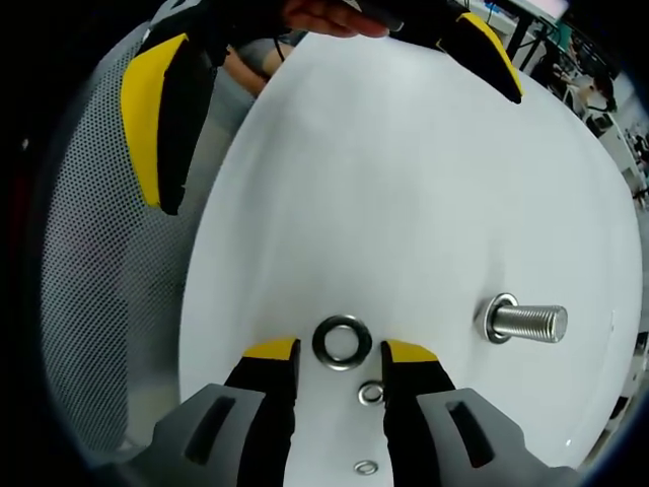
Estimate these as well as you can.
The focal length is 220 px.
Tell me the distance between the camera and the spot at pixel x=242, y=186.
I'd say 14.9 cm.

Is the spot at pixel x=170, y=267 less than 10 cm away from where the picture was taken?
no

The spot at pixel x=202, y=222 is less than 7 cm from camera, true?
no

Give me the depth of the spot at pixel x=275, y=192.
Maybe 14.6 cm.

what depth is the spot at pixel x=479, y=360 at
Estimated at 11.2 cm.

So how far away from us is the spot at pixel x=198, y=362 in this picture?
Close to 12.4 cm.

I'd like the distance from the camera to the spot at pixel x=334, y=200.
Around 14.1 cm.

